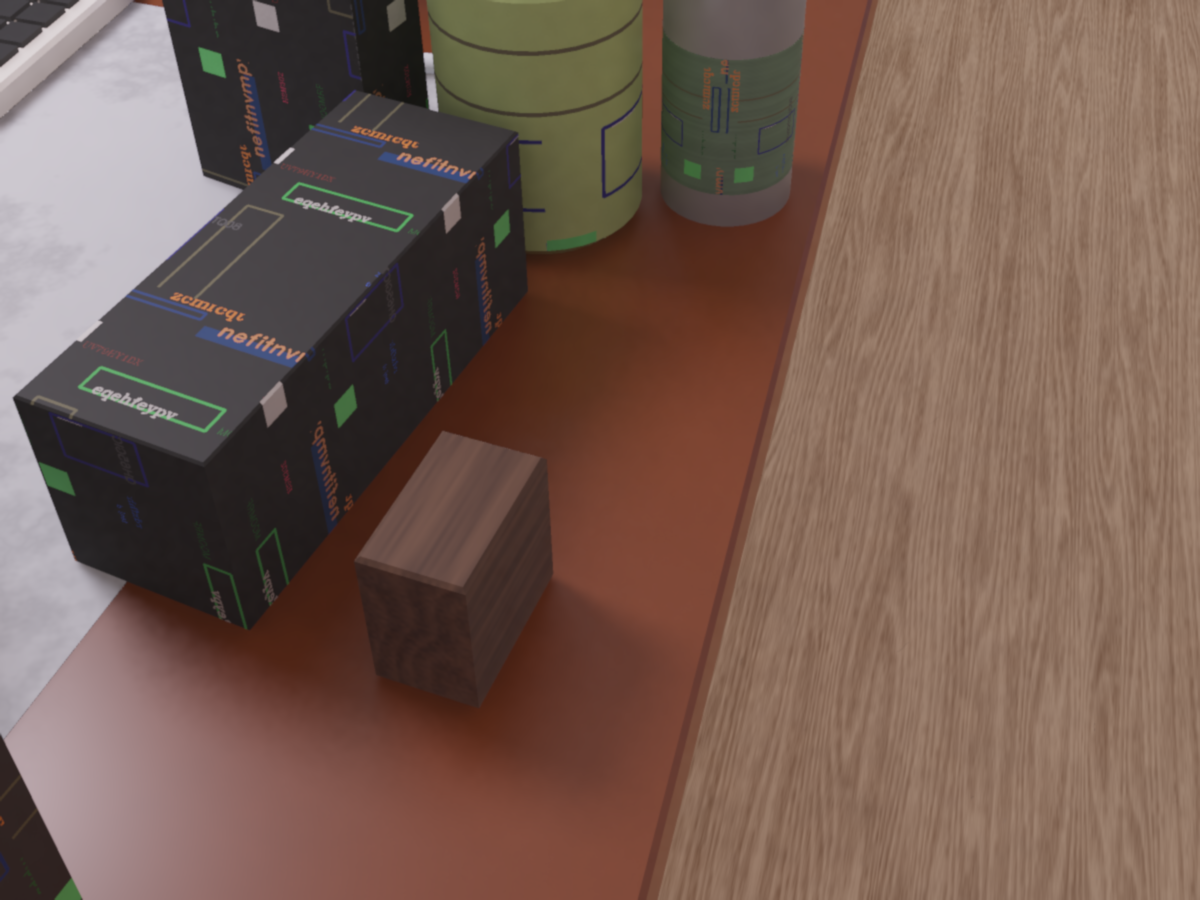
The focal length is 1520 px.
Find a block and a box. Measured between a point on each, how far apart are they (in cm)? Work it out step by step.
Block: pixel (457, 567), depth ≈ 41.0 cm
Box: pixel (281, 355), depth ≈ 44.5 cm
Gap across the image ≈ 8.1 cm
Depth gap = 44.5 − 41.0 = 3.5 cm
Total distance = √(gap across the image² + depth gap²) = √(8.1² + 3.5²) = 8.8 cm
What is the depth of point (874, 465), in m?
1.65
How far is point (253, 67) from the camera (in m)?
0.58
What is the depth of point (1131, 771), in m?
1.37
